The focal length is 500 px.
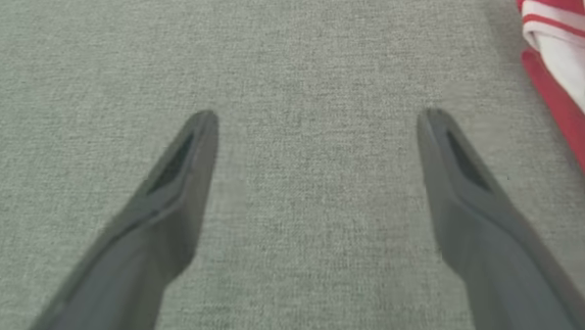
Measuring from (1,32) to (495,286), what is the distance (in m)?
0.295

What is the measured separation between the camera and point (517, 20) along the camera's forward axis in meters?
0.226

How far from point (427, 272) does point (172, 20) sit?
0.179 metres

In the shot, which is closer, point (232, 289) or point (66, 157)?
point (232, 289)

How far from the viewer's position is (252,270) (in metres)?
0.174

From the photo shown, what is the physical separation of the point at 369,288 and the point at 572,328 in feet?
0.345

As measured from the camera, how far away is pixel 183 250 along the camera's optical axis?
3.54 inches

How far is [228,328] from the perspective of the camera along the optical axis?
16.5 cm

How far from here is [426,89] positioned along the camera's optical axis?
8.19 inches

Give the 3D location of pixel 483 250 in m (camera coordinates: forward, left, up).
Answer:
(0.077, -0.030, -0.013)

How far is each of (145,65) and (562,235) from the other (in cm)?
19.0

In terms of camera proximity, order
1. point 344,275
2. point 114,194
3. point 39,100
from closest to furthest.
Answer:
1. point 344,275
2. point 114,194
3. point 39,100

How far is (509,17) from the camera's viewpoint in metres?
0.228

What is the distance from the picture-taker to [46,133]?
218mm

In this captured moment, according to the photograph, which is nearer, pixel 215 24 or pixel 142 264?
pixel 142 264

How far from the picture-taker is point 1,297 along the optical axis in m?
0.178

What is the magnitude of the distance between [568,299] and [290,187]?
0.128 metres

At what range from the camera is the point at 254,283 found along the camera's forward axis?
0.172m

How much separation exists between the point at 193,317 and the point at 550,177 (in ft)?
0.442

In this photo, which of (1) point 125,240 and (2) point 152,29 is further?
(2) point 152,29

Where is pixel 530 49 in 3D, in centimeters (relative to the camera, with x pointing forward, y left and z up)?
(21.1, -10.6, 5.1)

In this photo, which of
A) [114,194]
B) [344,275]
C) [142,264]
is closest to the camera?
[142,264]

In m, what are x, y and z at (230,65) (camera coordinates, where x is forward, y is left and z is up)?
(0.229, 0.029, 0.046)
